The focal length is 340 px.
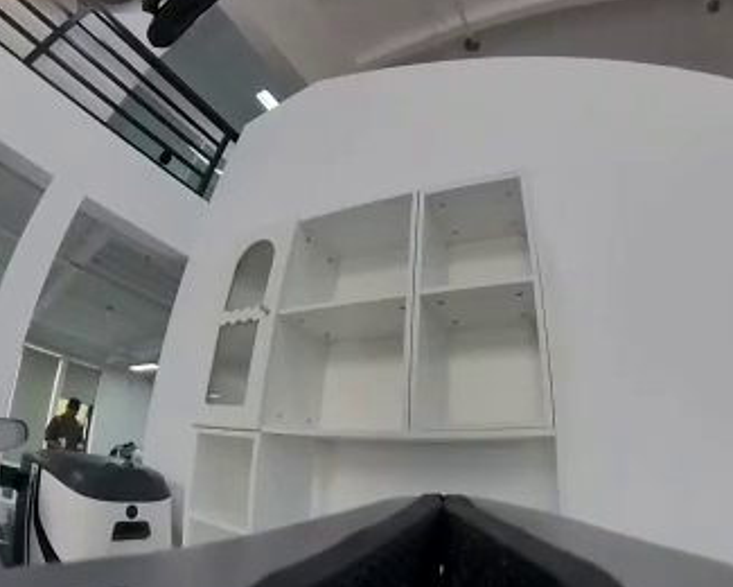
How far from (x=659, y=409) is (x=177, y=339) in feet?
7.25

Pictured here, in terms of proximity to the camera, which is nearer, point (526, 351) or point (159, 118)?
point (526, 351)

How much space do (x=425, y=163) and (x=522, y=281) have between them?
0.82 metres

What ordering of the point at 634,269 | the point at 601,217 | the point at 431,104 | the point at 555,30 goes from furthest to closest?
the point at 555,30, the point at 431,104, the point at 601,217, the point at 634,269

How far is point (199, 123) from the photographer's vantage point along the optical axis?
286.0cm

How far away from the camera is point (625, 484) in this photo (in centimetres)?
51.9

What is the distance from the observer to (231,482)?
3.223ft

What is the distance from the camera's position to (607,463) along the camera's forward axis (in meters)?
0.56

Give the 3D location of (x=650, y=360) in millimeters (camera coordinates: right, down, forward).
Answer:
(651, 143, 600)

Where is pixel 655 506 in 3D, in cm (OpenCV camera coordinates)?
(59.5, 45.1, 46.5)

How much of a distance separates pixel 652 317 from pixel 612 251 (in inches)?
8.49

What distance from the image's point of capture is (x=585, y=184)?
895 millimetres

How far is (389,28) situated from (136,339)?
18.425 feet

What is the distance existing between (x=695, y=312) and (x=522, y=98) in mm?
1092

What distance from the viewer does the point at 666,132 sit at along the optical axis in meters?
0.82

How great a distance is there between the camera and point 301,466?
0.91m

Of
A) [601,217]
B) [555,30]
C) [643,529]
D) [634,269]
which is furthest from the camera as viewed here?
[555,30]

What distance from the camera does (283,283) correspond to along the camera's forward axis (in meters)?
1.00

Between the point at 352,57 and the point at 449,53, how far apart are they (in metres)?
1.43

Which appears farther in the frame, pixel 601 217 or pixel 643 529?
pixel 601 217

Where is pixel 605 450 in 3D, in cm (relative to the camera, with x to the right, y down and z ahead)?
(51.6, 34.3, 57.4)

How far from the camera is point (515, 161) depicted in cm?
108.0

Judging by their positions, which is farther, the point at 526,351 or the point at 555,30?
the point at 555,30
